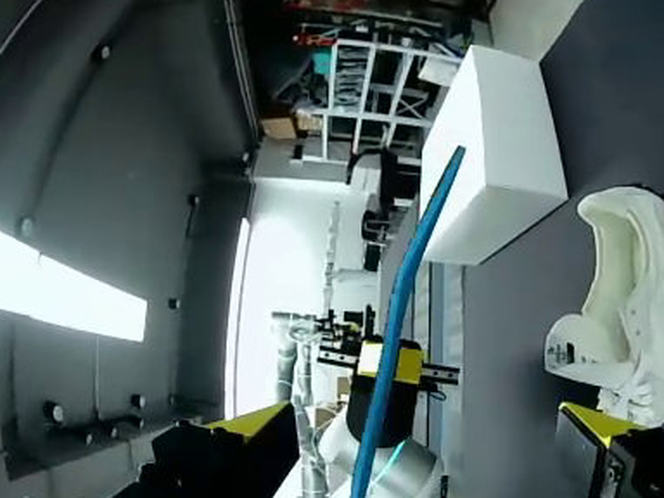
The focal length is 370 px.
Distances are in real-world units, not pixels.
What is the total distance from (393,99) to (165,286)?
3663 millimetres

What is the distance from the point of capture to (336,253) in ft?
14.96

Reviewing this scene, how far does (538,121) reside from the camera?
0.49 metres

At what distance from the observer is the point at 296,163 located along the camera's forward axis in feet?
17.46

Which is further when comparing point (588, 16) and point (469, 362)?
point (469, 362)

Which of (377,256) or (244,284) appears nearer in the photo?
(377,256)

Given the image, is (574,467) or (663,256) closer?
(574,467)

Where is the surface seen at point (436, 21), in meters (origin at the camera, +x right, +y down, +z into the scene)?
(0.858, -2.245, 2.947)

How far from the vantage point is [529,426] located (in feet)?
1.58

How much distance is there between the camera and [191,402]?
452.9 centimetres

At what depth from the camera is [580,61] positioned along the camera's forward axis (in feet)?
1.35

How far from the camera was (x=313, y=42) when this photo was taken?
3.01 meters

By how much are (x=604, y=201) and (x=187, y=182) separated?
5.19 meters

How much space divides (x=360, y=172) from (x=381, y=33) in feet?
4.85

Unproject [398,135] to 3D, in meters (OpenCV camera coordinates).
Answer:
(0.846, -1.547, 4.722)

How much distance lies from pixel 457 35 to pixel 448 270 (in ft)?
9.32

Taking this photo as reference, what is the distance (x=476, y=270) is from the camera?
809mm
